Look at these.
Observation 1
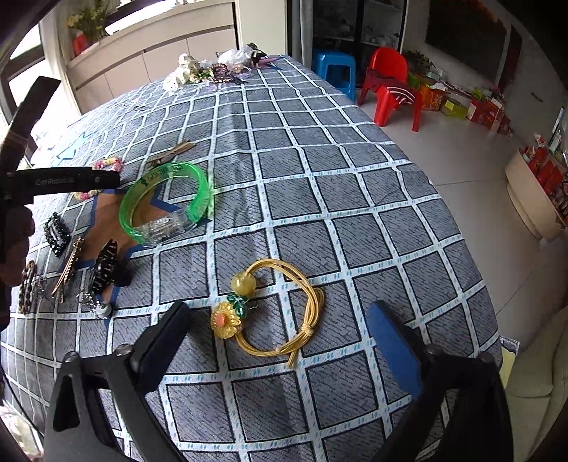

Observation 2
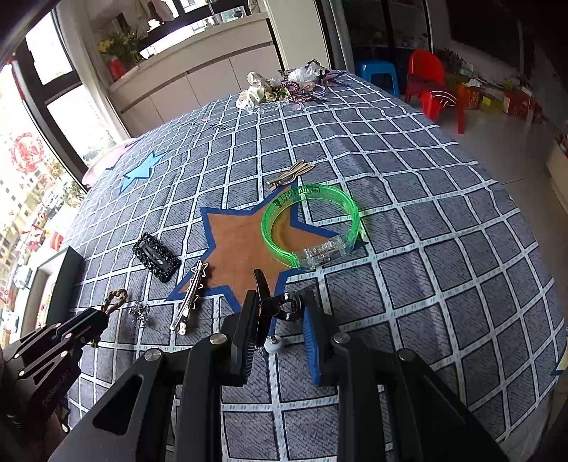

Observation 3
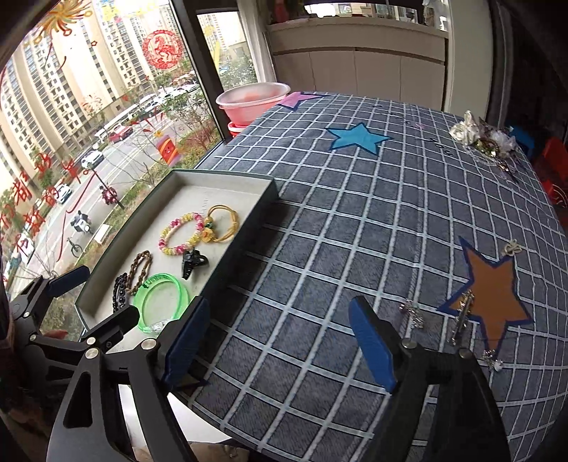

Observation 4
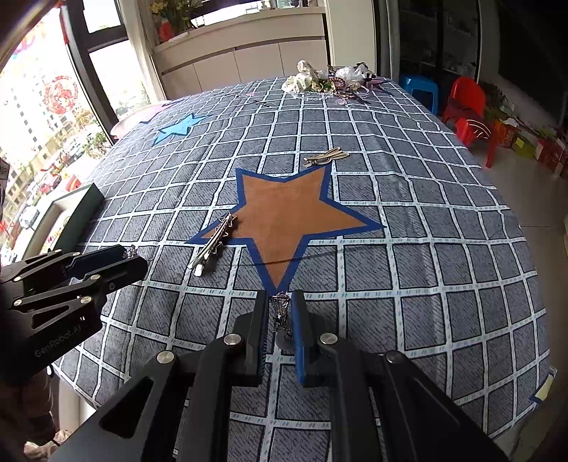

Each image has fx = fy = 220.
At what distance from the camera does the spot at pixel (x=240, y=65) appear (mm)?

1040 mm.

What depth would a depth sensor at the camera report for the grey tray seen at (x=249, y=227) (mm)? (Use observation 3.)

240 mm.

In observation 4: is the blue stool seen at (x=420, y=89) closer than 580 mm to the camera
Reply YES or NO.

NO.

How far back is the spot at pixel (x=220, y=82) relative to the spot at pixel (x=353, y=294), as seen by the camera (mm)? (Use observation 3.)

797 mm.

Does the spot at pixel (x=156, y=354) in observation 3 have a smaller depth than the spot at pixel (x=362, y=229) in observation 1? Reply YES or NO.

YES.

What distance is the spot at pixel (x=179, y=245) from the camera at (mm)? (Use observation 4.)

184 mm.

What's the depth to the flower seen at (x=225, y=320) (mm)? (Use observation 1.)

103 mm.

